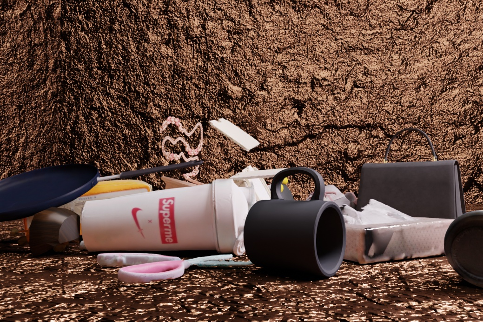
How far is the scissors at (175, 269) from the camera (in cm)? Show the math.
Opposite edges: (98, 263), (253, 263)
Physical size across the line of sight ≈ 16.3 cm
Size in the image = 253 - 98 = 155 px
Focal length ≈ 430 px
Depth = focal length · physical size / size in the image = 430 · 16.3 / 155 = 45.2 cm
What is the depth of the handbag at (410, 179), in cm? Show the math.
Opposite edges: (361, 173), (460, 173)
Physical size across the line of sight ≈ 18.6 cm
Size in the image = 460 - 361 = 99 px
Depth = focal length · physical size / size in the image = 430 · 18.6 / 99 = 80.8 cm
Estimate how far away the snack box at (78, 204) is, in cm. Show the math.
Opposite edges: (22, 231), (148, 183)
Physical size across the line of sight ≈ 22.7 cm
Size in the image = √((148 - 22)² + (231 - 183)²) = 135 px
Depth = focal length · physical size / size in the image = 430 · 22.7 / 135 = 72.3 cm
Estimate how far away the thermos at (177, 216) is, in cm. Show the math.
Opposite edges: (81, 214), (247, 215)
Physical size across the line of sight ≈ 21.4 cm
Size in the image = √((247 - 81)² + (215 - 214)²) = 166 px
Depth = focal length · physical size / size in the image = 430 · 21.4 / 166 = 55.4 cm
